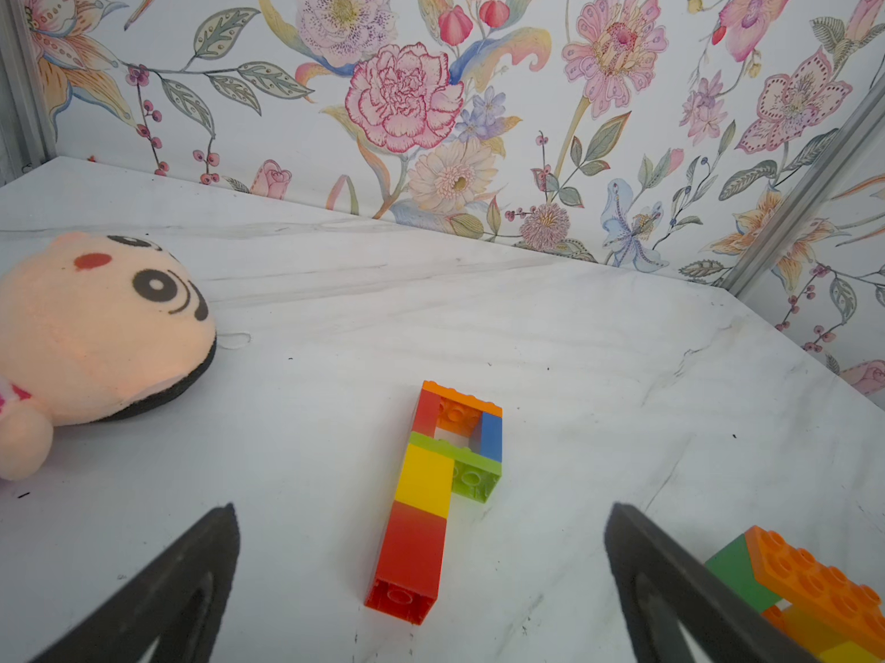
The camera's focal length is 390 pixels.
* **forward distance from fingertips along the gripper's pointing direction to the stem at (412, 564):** 54 mm
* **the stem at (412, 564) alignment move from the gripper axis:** left by 6 mm, down by 102 mm
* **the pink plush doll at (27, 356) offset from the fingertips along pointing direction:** 91 mm
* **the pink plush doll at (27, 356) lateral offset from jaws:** left by 188 mm
